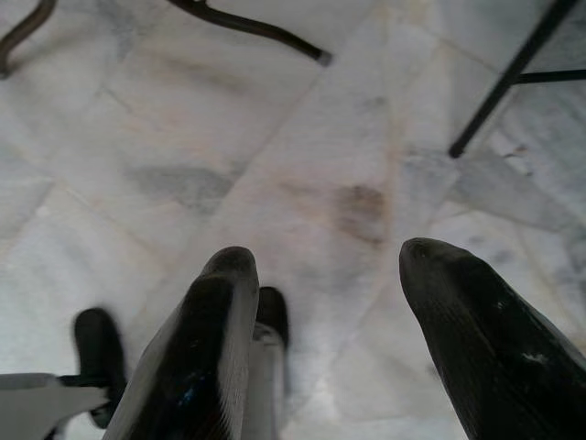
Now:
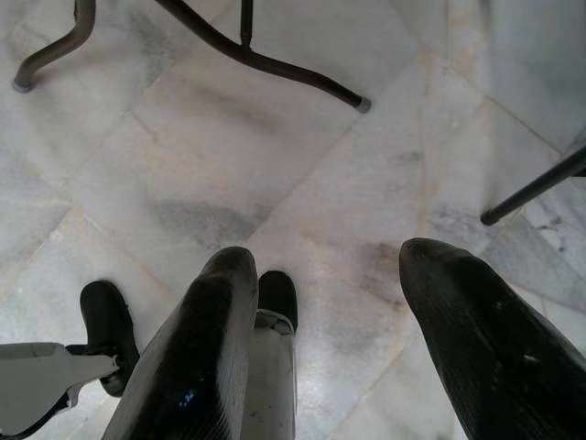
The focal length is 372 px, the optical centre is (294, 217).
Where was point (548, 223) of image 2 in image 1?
[513, 151]
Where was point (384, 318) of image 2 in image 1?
[365, 257]
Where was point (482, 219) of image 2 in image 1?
[449, 153]
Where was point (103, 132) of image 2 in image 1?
[79, 109]
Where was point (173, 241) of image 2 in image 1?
[155, 204]
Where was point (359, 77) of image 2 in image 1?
[319, 34]
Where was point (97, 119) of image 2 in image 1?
[73, 98]
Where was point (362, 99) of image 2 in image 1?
[322, 52]
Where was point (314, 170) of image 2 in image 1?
[284, 123]
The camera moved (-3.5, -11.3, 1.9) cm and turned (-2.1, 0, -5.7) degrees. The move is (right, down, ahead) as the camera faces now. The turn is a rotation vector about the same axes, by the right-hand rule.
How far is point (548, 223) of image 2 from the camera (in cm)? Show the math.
Same point in image 1: (513, 151)
Lens distortion: small
With the camera's turn undone = (513, 151) rotated by (2.1, 0, 5.7) degrees = (521, 159)
Shift in y = 159 - 223 = -64 px
Pixels from centre = 159 - 217 = -58 px
Depth = (focal length × move down - pixels from centre × move ahead) / shift = (372 × (-11.3) - (-58) × 1.9) / (-64) = (-4203.6 - (-110.2)) / (-64) = -4093.4 / (-64) = 64.0 cm
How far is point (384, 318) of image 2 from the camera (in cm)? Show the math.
Same point in image 1: (365, 257)
Lens distortion: small
With the camera's turn undone = (365, 257) rotated by (2.1, 0, 5.7) degrees = (361, 250)
Shift in y = 250 - 318 = -68 px
Pixels from centre = 250 - 217 = 33 px
Depth = (focal length × move down - pixels from centre × move ahead) / shift = (372 × (-11.3) - 33 × 1.9) / (-68) = (-4203.6 - 62.7) / (-68) = -4266.3 / (-68) = 62.7 cm
